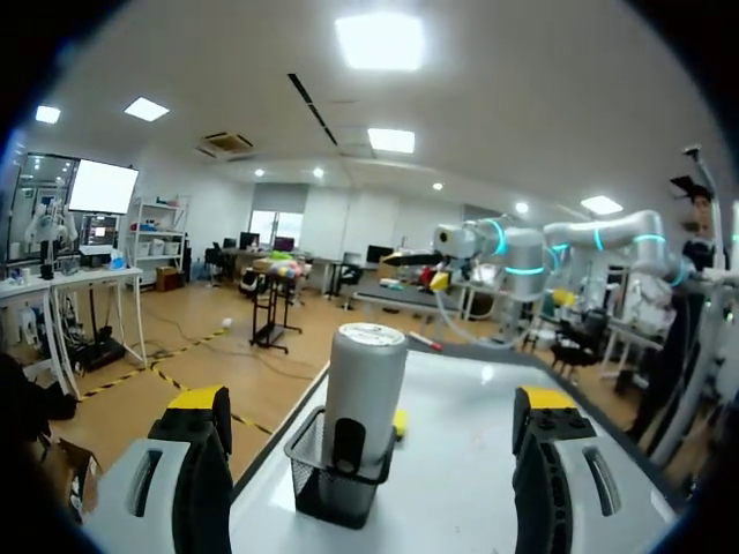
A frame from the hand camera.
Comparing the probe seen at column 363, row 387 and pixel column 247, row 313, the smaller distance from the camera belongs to the probe seen at column 363, row 387.
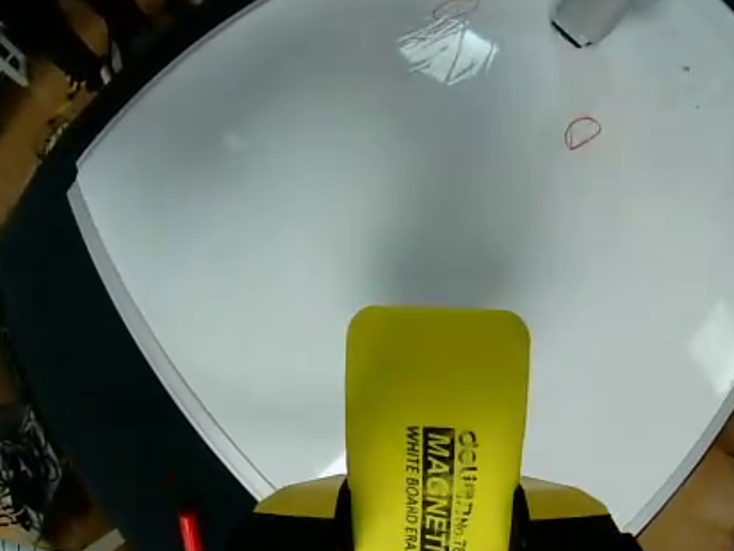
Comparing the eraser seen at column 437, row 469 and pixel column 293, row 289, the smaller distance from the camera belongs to the eraser seen at column 437, row 469.
